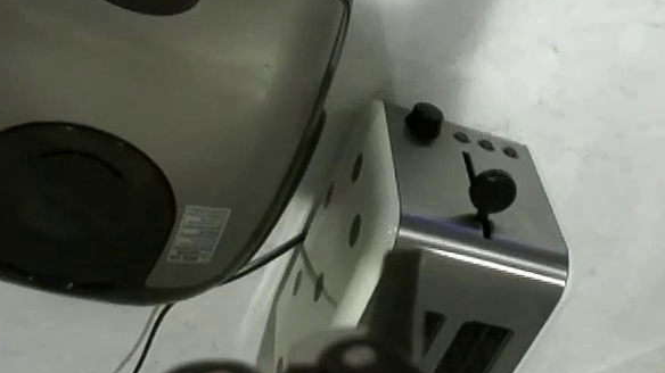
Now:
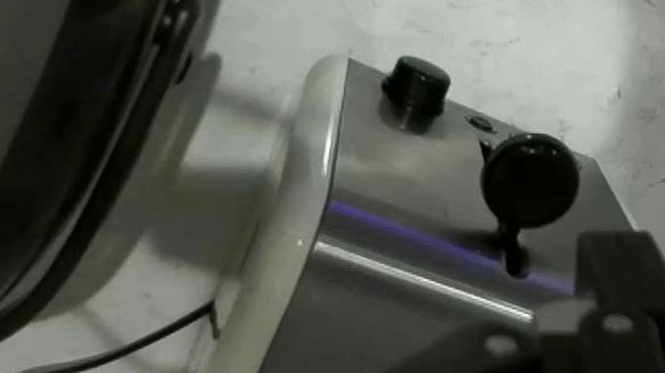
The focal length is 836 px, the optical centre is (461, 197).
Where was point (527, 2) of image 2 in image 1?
[483, 56]
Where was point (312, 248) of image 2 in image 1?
[397, 234]
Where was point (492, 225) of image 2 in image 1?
[474, 211]
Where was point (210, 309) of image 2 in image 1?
[297, 240]
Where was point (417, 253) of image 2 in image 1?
[441, 231]
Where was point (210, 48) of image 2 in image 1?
hidden
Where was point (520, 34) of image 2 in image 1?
[480, 74]
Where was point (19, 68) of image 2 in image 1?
[275, 177]
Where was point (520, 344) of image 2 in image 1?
on the gripper
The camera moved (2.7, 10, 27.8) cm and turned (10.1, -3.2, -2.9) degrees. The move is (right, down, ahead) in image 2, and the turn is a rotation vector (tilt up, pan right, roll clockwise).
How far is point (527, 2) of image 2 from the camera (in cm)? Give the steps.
In image 1: (483, 56)
Lens distortion: small
Without the rotation = (483, 56) rotated by (-10.1, 3.2, 2.9) degrees = (533, 207)
Disparity in y = 207 - 2 = 205 px
Pixels from centre = 207 - 197 = 10 px
Depth = (focal length * move down - pixels from centre * move ahead) / disparity = (836 * 10 - 10 * 27.8) / 205 = (8360 - 278) / 205 = 8082 / 205 = 39.4 cm
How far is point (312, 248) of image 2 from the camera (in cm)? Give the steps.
In image 1: (397, 234)
Lens distortion: small
Without the rotation = (397, 234) rotated by (-10.1, 3.2, 2.9) degrees = (437, 382)
Disparity in y = 382 - 248 = 134 px
Pixels from centre = 382 - 197 = 185 px
Depth = (focal length * move down - pixels from centre * move ahead) / disparity = (836 * 10 - 185 * 27.8) / 134 = (8360 - 5143) / 134 = 3217 / 134 = 24.0 cm
